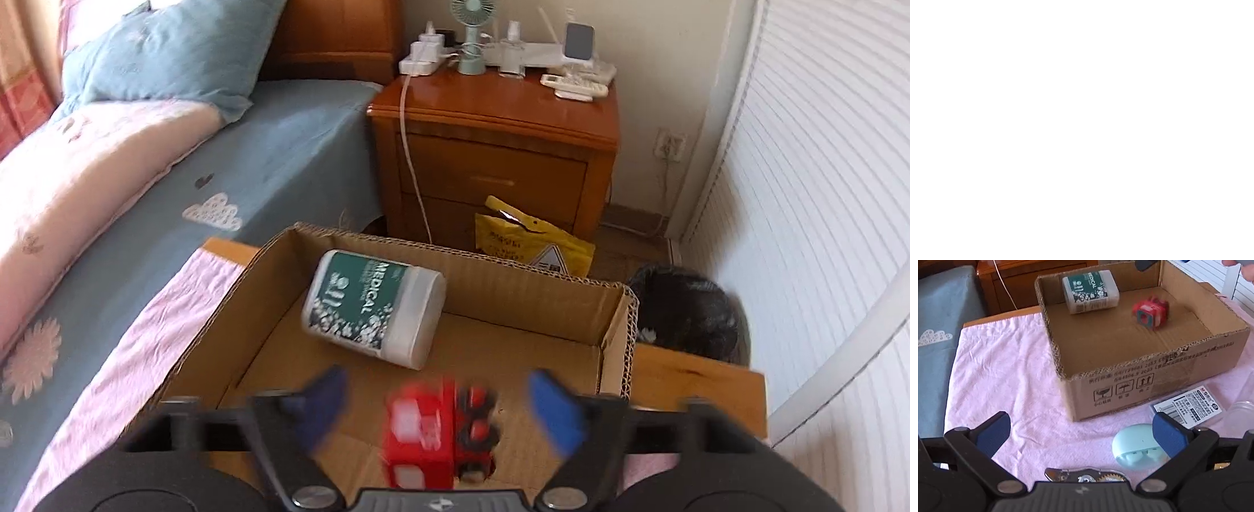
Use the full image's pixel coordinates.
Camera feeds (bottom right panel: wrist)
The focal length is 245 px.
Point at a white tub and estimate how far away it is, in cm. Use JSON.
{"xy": [1090, 295], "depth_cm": 38.0}
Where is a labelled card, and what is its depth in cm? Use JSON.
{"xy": [1188, 408], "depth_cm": 26.4}
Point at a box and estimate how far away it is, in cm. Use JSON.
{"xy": [1153, 381], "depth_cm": 26.1}
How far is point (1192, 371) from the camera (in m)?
0.271
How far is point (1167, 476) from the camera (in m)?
0.063
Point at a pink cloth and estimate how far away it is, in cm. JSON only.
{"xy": [1006, 366], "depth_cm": 34.5}
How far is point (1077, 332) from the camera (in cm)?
37.1
